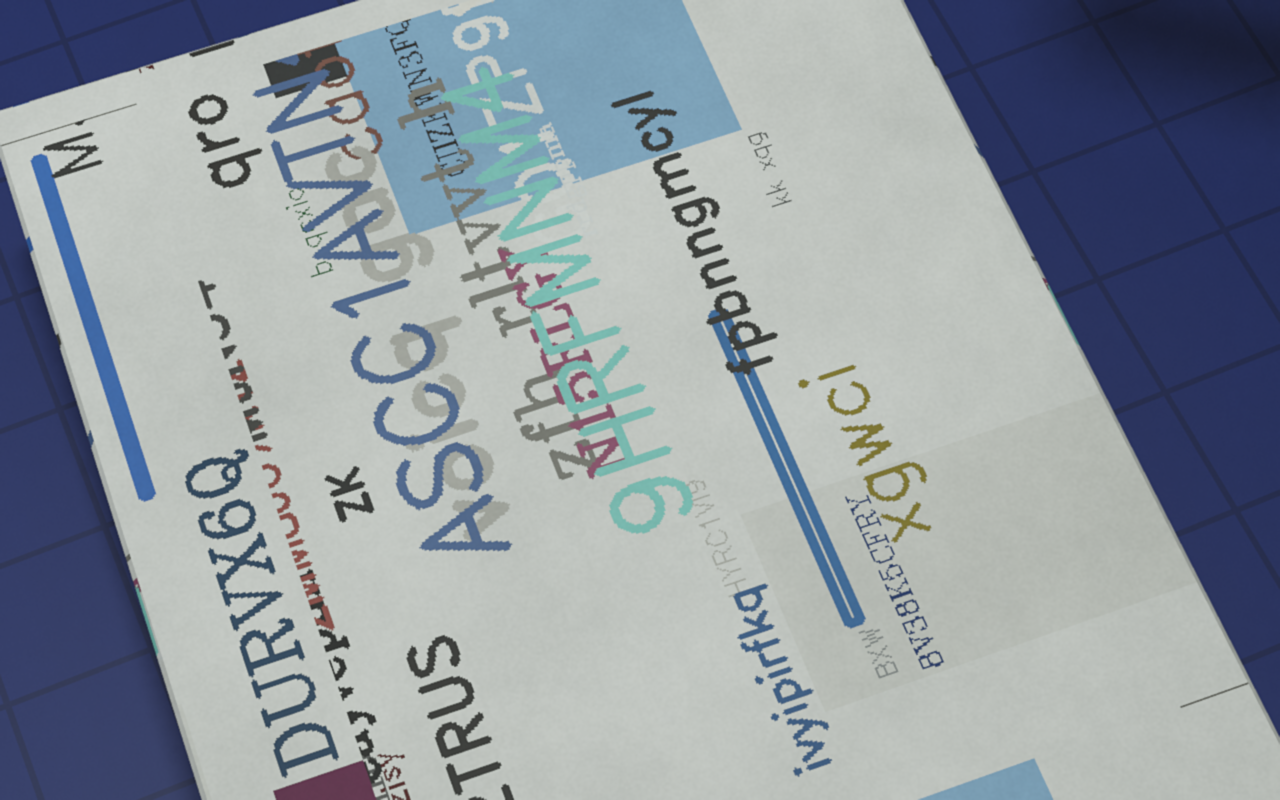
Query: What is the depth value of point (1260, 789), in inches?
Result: 18.8
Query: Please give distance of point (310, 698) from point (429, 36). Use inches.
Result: 5.1
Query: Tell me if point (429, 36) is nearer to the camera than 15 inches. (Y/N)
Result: N
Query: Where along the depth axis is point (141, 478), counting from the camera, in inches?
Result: 20.2
